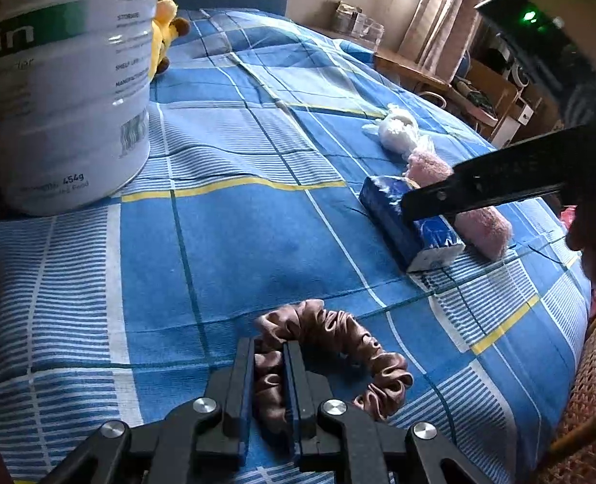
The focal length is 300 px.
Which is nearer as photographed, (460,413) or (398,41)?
(460,413)

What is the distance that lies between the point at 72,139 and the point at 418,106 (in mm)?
586

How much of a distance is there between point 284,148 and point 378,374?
7.77 inches

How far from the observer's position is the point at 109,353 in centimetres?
9.4

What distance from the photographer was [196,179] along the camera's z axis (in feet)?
0.615

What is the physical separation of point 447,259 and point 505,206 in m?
0.257

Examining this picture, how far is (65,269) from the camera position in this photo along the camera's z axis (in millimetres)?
113

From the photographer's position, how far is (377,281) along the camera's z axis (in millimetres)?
170

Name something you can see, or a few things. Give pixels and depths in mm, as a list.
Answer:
- scrunchie (334, 359): 125 mm
- can (64, 70): 87 mm
- bed (218, 234): 160 mm

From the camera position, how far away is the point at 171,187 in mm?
177

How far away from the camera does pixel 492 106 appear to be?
154.9 centimetres

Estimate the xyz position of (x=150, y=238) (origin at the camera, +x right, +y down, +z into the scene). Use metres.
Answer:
(-0.078, -0.003, 0.144)

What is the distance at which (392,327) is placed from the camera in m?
0.149

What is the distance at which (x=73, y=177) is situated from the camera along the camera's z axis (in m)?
0.129

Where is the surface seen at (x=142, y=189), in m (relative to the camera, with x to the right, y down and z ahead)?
(-0.098, -0.036, 0.168)

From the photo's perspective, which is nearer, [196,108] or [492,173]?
[492,173]

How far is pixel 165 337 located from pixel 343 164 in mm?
209

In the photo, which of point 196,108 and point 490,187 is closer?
point 490,187
